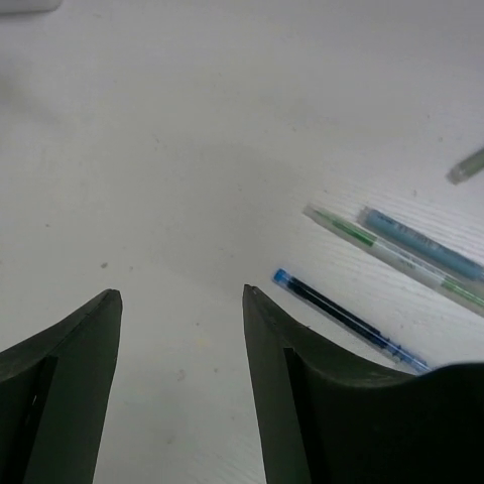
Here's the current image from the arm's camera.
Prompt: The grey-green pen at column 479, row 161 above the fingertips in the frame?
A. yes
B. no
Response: A

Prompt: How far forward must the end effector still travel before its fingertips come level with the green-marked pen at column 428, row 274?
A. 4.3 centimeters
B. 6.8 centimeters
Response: B

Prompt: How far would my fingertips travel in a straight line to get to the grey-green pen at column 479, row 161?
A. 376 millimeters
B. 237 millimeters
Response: B

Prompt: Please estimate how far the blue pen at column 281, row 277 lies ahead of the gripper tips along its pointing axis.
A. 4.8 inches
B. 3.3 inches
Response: B

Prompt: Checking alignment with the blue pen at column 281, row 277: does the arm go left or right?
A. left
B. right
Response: B

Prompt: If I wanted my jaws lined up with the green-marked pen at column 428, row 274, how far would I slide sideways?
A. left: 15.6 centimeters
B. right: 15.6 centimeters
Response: B

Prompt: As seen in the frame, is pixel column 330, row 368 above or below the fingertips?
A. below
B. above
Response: A

